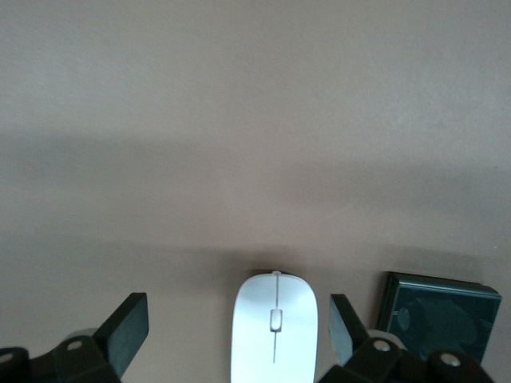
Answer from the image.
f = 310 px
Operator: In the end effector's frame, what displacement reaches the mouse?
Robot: 2.1 cm right, 3.8 cm down, 3.2 cm forward.
